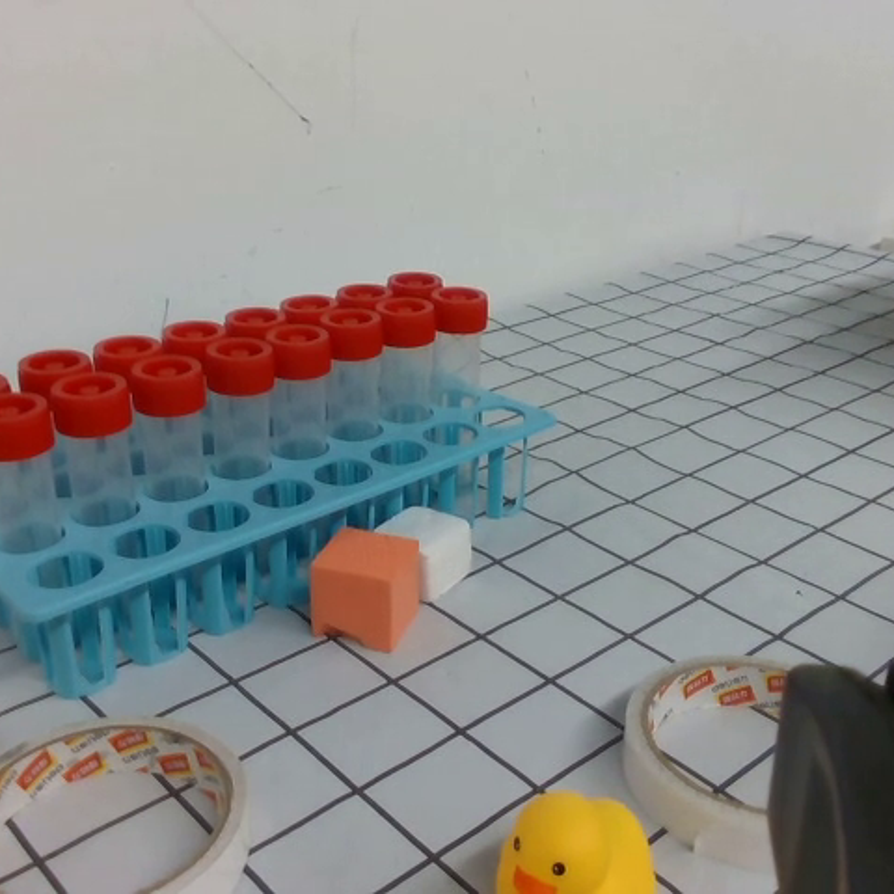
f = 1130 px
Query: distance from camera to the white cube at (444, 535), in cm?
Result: 51.2
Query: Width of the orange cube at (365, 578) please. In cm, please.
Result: 4.8
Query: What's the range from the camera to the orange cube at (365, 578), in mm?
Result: 468
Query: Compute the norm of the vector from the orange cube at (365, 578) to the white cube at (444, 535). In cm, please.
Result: 5.6
